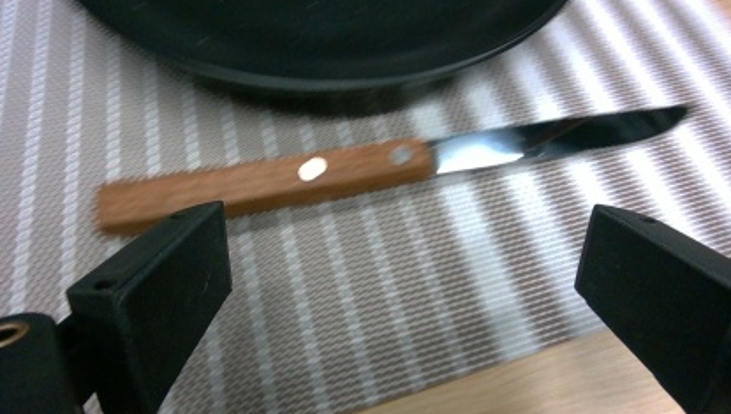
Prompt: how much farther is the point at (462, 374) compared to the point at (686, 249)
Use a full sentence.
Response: Subtracting the depth of the point at (686, 249) from that of the point at (462, 374) gives 37 millimetres.

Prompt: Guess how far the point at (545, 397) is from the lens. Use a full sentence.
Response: The point at (545, 397) has a depth from the camera of 102 millimetres.

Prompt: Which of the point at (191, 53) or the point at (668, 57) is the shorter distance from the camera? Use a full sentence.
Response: The point at (191, 53) and the point at (668, 57) differ in depth, and the closer of them is the point at (191, 53).

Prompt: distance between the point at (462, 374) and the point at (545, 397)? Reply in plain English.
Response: Straight-line distance, the point at (462, 374) to the point at (545, 397): 23 millimetres.

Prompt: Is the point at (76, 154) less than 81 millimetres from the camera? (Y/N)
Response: N

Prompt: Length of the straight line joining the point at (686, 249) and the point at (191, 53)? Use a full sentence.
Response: A straight line from the point at (686, 249) to the point at (191, 53) would be 135 millimetres long.

